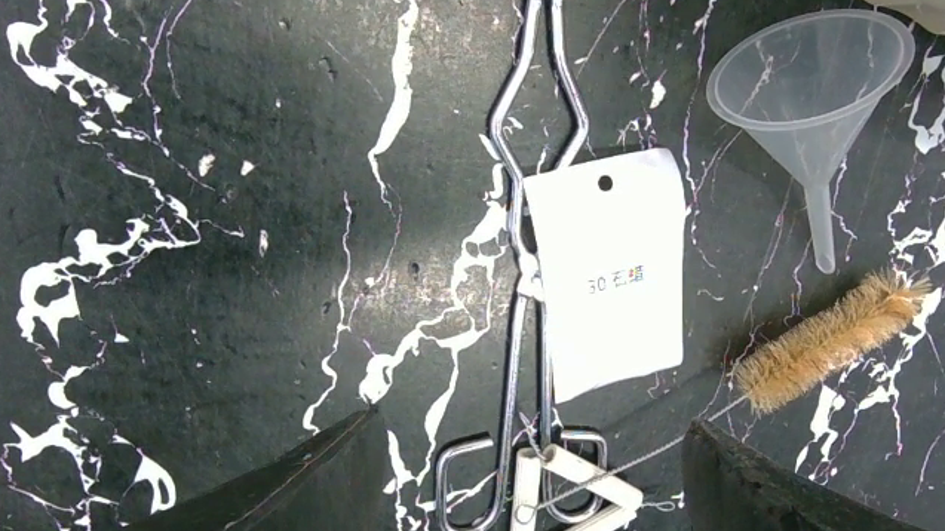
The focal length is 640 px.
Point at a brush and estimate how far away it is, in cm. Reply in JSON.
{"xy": [871, 313], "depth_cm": 28.1}
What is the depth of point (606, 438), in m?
0.286
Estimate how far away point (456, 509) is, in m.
0.277
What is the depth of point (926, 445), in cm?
35.6
